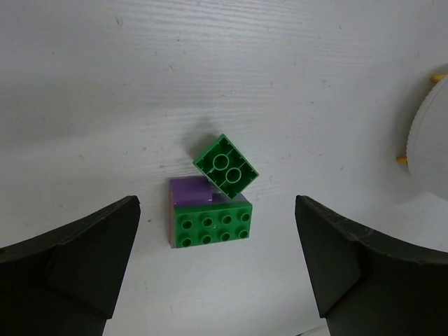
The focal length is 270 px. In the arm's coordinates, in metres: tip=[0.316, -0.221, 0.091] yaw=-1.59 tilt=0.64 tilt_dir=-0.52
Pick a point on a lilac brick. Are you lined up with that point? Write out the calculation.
Lilac brick: pixel (190, 192)
Spot straight below the gripper: (185, 161)
Offset right in the picture ≈ 0.000 m
Offset up in the picture ≈ -0.023 m
Picture right, in the arm's axes = (cos(yaw), sin(yaw)) = (cos(-1.59), sin(-1.59)) = (-0.019, -1.000)
Picture up, in the arm's axes = (-sin(yaw), cos(yaw)) = (1.000, -0.019)
Move = offset right × picture right + offset up × picture up = 0.000 × (-0.019, -1.000) + (-0.023) × (1.000, -0.019) = (-0.023, 0.000) m
New position = tip + move = (0.316, -0.221) + (-0.023, 0.000) = (0.293, -0.221) m
Length of the move = √((-0.023)² + 0.000²) = 0.023 m
Lined up (within 0.02 m)? 0.023 ≥ 0.02, so no
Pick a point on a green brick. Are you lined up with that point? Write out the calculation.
Green brick: pixel (227, 169)
Spot straight below the gripper: (185, 161)
Offset right in the picture ≈ 0.029 m
Offset up in the picture ≈ -0.004 m
Picture right, in the arm's axes = (cos(yaw), sin(yaw)) = (cos(-1.59), sin(-1.59)) = (-0.019, -1.000)
Picture up, in the arm's axes = (-sin(yaw), cos(yaw)) = (1.000, -0.019)
Move = offset right × picture right + offset up × picture up = 0.029 × (-0.019, -1.000) + (-0.004) × (1.000, -0.019) = (-0.005, -0.029) m
New position = tip + move = (0.316, -0.221) + (-0.005, -0.029) = (0.311, -0.250) m
Length of the move = √((-0.005)² + (-0.029)²) = 0.029 m
Lined up (within 0.02 m)? 0.029 ≥ 0.02, so no
